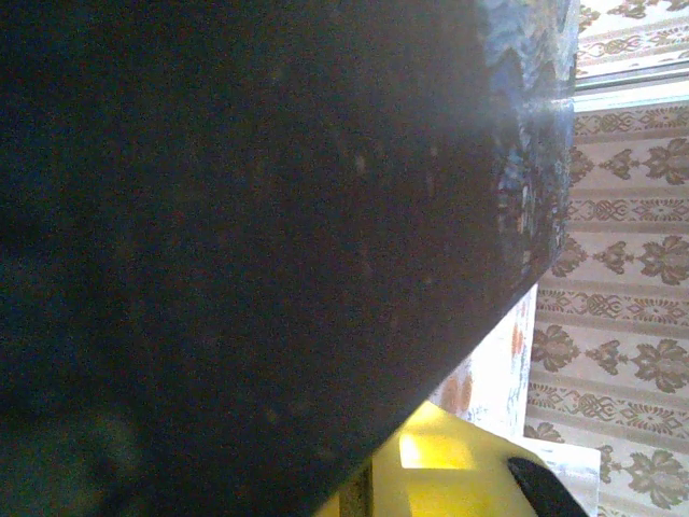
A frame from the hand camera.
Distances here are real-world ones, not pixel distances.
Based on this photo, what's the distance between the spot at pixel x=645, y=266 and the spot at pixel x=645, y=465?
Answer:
Approx. 259 mm.
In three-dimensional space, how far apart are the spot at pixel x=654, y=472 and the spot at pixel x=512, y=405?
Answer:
Approx. 217 mm.
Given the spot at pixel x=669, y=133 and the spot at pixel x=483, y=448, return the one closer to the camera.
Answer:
The spot at pixel x=483, y=448.
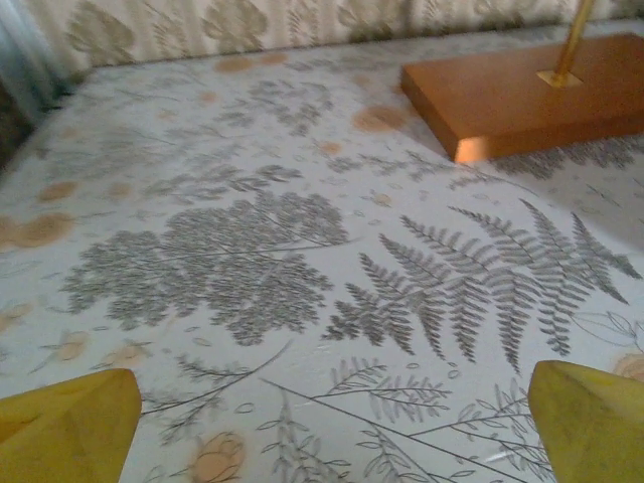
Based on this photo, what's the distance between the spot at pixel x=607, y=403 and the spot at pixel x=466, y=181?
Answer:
Approx. 194 mm.
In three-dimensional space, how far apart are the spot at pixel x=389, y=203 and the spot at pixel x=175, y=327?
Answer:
Approx. 138 mm.
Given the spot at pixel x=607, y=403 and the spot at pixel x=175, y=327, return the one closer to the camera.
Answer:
The spot at pixel x=607, y=403.
